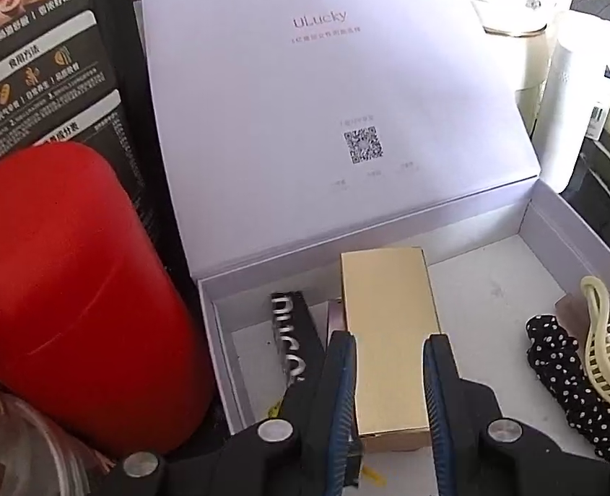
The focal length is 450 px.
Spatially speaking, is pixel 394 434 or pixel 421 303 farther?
pixel 421 303

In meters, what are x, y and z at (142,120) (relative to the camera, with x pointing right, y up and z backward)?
(-0.101, 0.075, -0.250)

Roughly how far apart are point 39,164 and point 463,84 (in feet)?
0.79

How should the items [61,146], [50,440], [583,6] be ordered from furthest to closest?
[583,6]
[61,146]
[50,440]

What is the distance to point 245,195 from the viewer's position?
0.24 metres

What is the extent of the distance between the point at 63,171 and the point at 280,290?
14.1 cm

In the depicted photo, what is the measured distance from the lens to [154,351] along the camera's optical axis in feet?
0.59

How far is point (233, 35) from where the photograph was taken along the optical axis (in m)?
0.25

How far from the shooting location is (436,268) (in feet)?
0.93

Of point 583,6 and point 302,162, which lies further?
point 583,6

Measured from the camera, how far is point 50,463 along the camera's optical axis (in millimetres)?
122

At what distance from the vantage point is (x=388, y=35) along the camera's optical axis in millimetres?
254

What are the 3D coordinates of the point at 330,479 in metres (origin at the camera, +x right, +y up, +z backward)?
(0.003, -0.042, -0.073)

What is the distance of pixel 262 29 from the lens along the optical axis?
9.83 inches

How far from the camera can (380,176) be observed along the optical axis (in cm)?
24.3

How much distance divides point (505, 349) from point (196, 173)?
0.20 metres

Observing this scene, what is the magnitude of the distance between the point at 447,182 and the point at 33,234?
0.701ft

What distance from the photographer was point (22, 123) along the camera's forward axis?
7.55 inches

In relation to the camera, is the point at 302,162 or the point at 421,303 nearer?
the point at 421,303

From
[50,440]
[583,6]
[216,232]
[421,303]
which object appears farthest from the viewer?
[583,6]

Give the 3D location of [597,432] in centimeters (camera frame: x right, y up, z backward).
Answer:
(14.7, -10.0, -17.9)

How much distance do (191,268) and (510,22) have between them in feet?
0.88

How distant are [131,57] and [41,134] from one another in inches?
2.67
